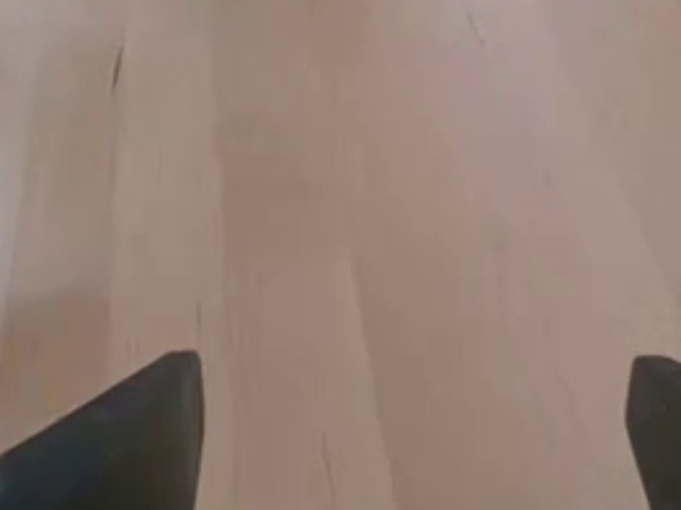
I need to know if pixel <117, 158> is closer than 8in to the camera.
No
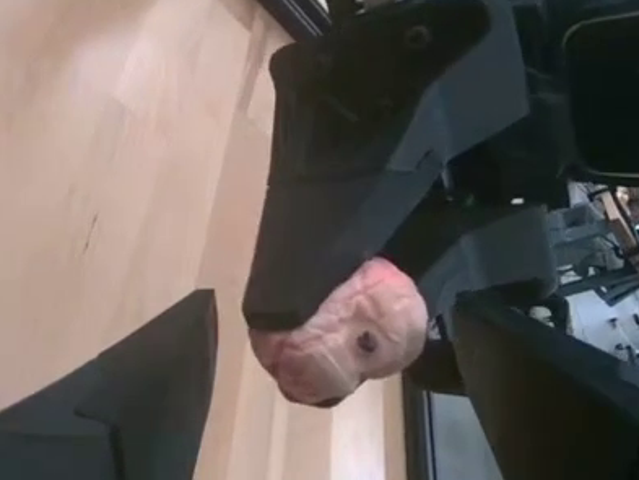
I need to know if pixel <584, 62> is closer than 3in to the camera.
No
